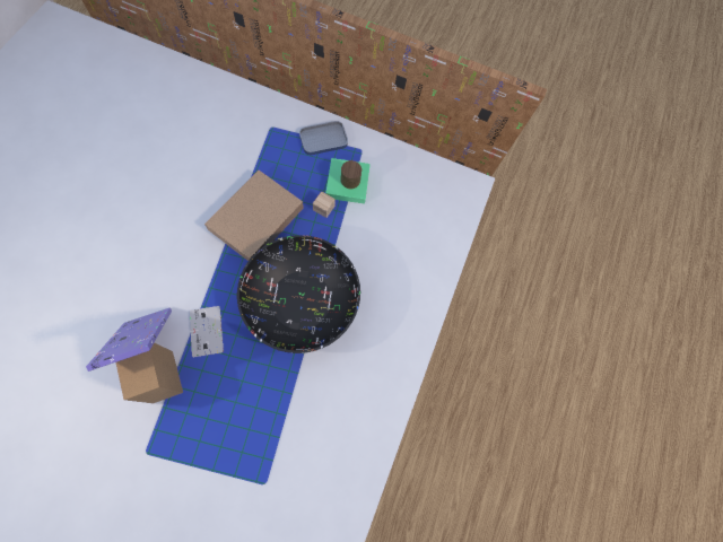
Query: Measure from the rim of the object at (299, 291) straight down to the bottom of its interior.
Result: 5.6 centimeters
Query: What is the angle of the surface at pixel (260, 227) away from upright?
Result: 90°
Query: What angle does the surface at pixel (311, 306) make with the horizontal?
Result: 0°
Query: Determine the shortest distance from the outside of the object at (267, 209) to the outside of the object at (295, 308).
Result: 2.1 centimeters
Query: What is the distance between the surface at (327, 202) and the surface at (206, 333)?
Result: 33.2 centimeters
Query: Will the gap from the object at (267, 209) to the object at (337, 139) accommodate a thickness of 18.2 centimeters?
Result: No
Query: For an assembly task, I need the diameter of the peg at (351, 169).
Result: 4.0 centimeters
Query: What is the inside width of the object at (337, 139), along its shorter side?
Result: 6.0 centimeters
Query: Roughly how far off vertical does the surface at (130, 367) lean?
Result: 90°
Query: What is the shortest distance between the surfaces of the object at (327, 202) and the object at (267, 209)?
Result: 2.0 centimeters
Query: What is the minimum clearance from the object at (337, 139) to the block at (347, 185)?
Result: 3.0 centimeters
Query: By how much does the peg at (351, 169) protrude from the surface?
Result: 4.0 centimeters
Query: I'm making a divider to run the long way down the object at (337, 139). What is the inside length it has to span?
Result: 9.1 centimeters
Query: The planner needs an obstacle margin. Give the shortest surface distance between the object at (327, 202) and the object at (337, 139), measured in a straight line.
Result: 10.6 centimeters
